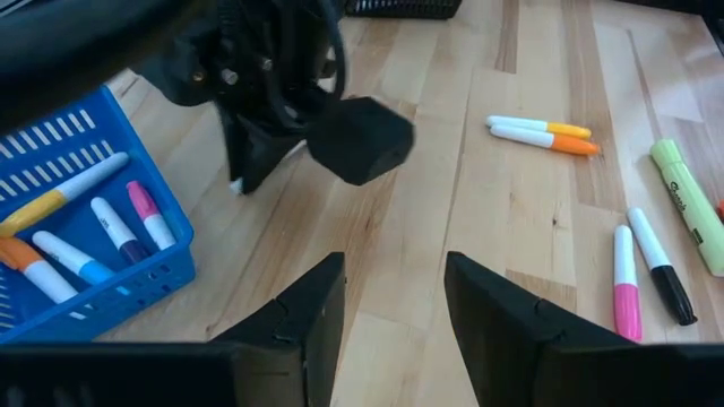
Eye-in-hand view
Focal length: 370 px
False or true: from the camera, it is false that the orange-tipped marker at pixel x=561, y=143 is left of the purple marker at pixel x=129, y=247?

True.

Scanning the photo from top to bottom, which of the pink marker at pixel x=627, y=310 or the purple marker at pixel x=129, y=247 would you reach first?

The purple marker.

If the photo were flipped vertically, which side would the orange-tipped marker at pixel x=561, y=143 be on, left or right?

Right.

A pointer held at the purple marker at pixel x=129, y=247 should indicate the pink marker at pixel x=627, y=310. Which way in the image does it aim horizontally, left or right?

Right.

